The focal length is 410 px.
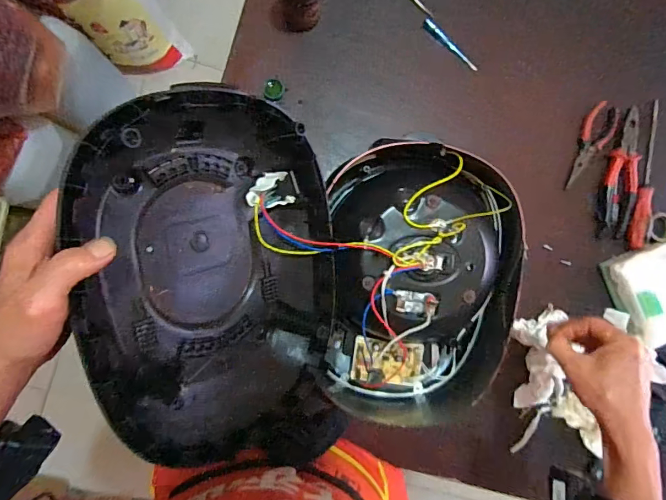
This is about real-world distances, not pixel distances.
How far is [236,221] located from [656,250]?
2.066ft

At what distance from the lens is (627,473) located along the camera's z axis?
388 millimetres

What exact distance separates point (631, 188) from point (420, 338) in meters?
0.430

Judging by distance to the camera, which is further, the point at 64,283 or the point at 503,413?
the point at 503,413

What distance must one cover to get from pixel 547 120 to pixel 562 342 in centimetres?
40.0

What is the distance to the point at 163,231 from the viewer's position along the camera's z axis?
0.390m

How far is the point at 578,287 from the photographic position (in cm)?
68.2

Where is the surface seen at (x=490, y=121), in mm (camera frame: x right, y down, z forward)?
(267, -217, 700)

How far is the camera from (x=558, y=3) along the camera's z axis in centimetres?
75.3

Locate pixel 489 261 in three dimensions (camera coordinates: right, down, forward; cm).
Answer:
(18.6, 1.4, 49.3)

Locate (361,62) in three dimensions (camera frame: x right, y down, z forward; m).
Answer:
(0.048, -0.315, 0.693)

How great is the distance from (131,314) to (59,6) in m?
1.026

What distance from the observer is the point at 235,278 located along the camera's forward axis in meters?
0.453

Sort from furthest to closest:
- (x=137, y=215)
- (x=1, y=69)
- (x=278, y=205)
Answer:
(x=1, y=69) > (x=278, y=205) > (x=137, y=215)

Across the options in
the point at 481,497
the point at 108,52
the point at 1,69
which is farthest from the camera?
the point at 481,497

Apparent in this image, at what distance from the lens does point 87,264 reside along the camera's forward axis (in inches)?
11.25

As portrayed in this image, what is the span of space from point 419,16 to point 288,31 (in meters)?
0.217

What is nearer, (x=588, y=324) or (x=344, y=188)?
(x=588, y=324)

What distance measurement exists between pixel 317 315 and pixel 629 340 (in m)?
0.338

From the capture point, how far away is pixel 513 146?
700mm

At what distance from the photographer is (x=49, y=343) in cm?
28.6

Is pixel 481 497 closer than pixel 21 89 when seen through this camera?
No

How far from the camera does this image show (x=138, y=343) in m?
0.379
